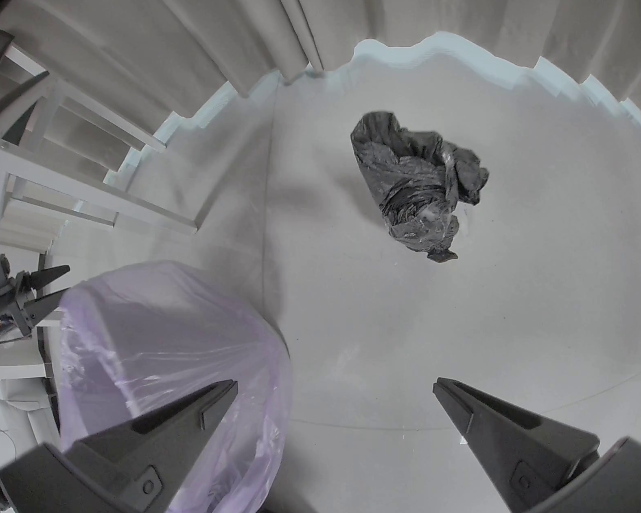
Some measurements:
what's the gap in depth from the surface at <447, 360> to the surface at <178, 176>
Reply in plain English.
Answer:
The depth of the surface at <178, 176> exceeds that of the surface at <447, 360> by 24.0 centimetres.
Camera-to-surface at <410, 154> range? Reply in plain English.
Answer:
Looking through the camera, the surface at <410, 154> is about 13.4 centimetres away.
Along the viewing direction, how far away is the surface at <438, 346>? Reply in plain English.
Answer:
The distance from the camera to the surface at <438, 346> comes out to 24.0 centimetres.
